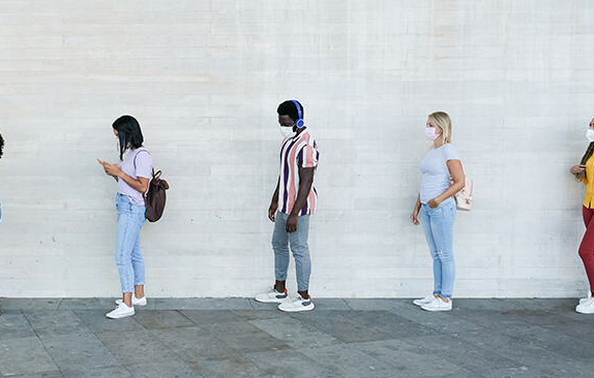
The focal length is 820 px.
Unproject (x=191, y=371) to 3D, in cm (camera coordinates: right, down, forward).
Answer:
(-74, 128, 571)

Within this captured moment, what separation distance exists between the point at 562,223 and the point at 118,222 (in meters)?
4.38

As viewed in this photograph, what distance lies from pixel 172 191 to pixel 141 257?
89cm

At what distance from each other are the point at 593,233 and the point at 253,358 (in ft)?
11.7

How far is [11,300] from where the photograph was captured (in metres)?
7.78

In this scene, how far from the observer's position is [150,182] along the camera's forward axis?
23.4 feet

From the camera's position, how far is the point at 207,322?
23.3 ft

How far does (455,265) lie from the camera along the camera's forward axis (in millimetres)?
8244

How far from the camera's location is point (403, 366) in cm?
598

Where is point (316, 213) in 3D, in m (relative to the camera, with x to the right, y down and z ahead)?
(0.18, 0.24, 8.14)

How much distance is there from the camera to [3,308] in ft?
24.4

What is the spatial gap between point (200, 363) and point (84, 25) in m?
3.62

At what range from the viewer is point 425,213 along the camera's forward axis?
770 centimetres

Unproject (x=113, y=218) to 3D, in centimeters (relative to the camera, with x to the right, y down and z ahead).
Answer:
(-179, 29, 790)

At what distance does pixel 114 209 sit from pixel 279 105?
1930 mm

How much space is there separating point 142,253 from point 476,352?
331 centimetres

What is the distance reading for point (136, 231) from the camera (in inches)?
280

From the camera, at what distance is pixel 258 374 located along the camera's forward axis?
18.6 feet
